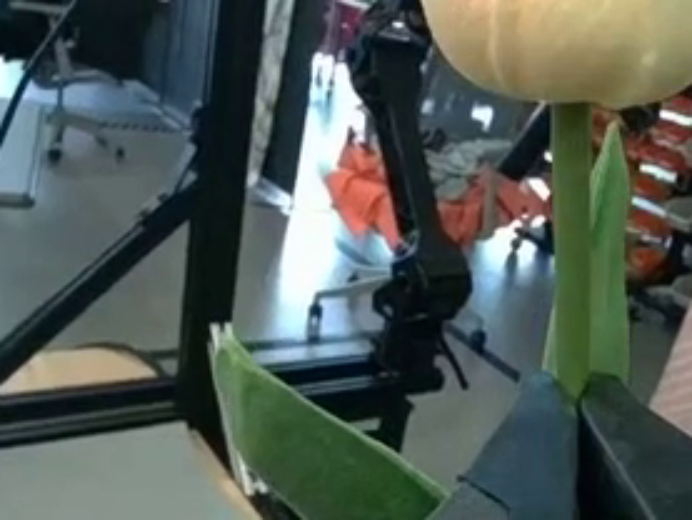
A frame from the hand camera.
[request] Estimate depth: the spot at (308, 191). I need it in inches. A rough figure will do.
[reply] The range from the camera to the spot at (308, 191) is 163 inches.
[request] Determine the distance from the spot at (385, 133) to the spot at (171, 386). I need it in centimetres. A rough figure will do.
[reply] Measured point to point, the spot at (385, 133) and the spot at (171, 386) are 32 centimetres apart.
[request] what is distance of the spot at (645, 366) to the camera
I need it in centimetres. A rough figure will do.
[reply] From where the picture was taken, the spot at (645, 366) is about 313 centimetres away.
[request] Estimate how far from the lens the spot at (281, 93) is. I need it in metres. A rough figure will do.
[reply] The z-distance from the camera to the spot at (281, 93) is 4.30 metres.
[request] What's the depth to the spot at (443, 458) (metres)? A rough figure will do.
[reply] The spot at (443, 458) sits 2.32 metres from the camera.
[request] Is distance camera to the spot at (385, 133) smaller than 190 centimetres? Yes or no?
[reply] Yes
